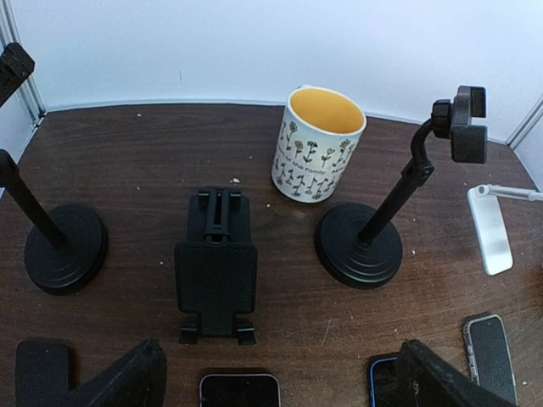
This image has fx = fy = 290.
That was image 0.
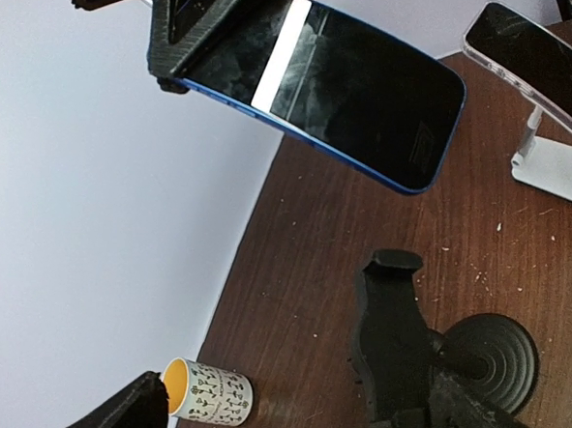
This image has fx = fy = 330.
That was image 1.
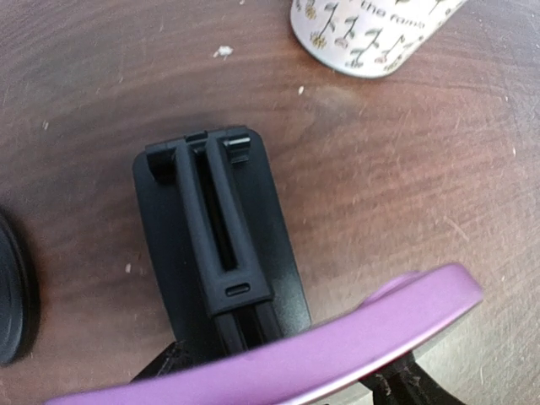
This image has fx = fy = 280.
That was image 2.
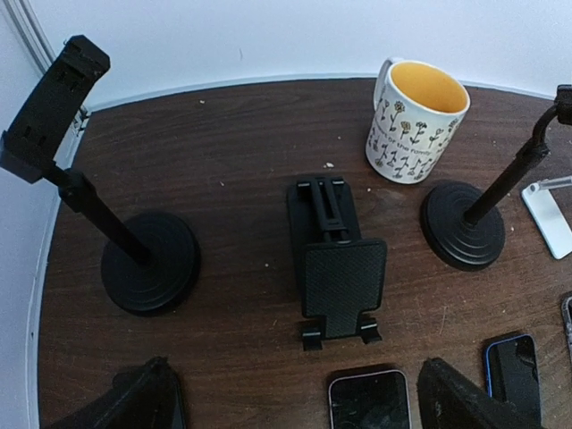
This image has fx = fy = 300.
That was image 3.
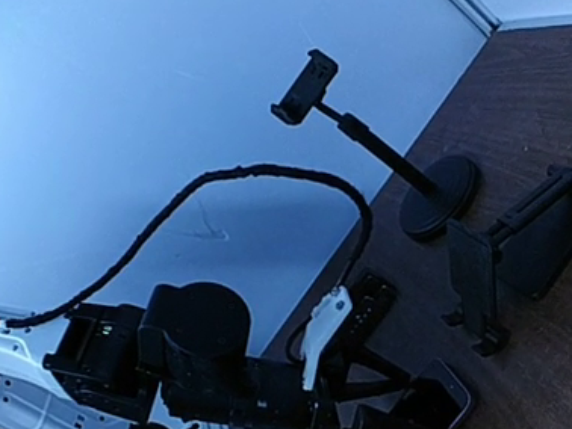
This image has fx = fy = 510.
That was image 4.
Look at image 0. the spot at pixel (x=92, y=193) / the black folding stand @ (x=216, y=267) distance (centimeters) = 22
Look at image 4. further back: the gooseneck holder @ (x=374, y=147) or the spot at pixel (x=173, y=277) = spot at pixel (x=173, y=277)
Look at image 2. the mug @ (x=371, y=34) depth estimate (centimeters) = 12
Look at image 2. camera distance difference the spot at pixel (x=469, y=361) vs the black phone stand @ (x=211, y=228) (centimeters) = 6
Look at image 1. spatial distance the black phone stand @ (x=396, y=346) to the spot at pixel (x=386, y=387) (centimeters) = 2
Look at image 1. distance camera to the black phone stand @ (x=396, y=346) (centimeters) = 12
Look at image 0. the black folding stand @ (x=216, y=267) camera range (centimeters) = 23
